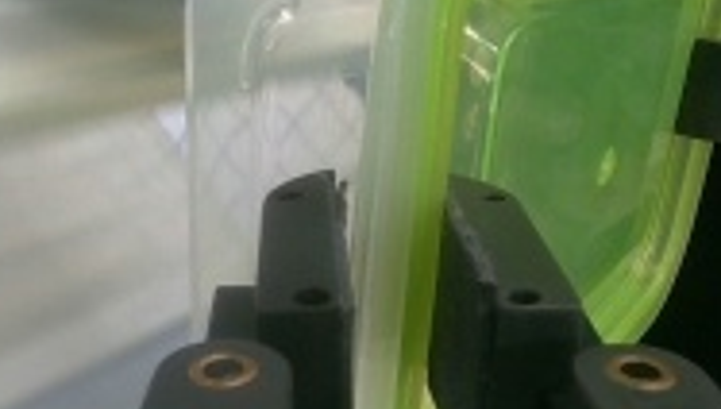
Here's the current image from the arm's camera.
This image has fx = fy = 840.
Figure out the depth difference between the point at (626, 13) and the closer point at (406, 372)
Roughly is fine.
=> 88 millimeters
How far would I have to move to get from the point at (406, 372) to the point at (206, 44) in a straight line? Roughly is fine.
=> 87 millimeters
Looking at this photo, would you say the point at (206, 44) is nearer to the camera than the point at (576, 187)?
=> Yes
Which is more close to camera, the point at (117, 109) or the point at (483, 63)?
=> The point at (483, 63)
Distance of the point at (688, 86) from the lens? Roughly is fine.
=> 208 millimeters
